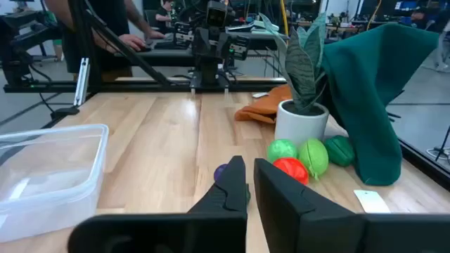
**Question:** If the camera rolled a half turn around its lens axis, which side of the image would the white pot at column 299, row 127 be on, left or right?
**Answer:** left

**Question:** Which side of the red toy is its far side from the gripper, left or right, as the camera sees it?
**Answer:** right

